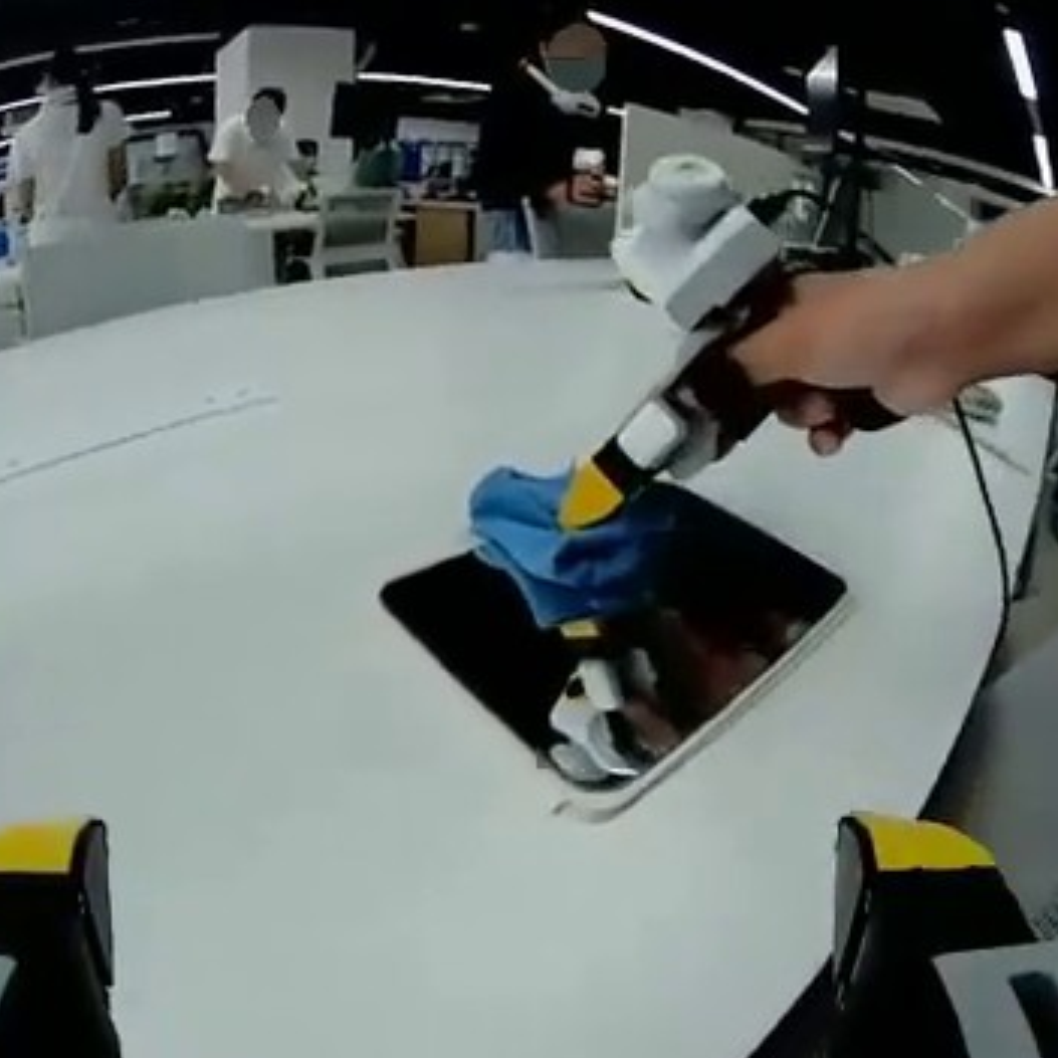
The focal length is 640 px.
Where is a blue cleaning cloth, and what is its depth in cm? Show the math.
Pixel: (592, 574)
Edge pixels: (478, 544), (658, 561)
Size in the image = √((658 - 478)² + (561 - 544)²) = 181 px
Real size ≈ 10.0 cm
Distance = focal length · real size / size in the image = 640 · 10.0 / 181 = 35.4 cm
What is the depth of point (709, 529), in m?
0.390
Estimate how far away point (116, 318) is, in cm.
98.4
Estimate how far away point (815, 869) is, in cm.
20.2
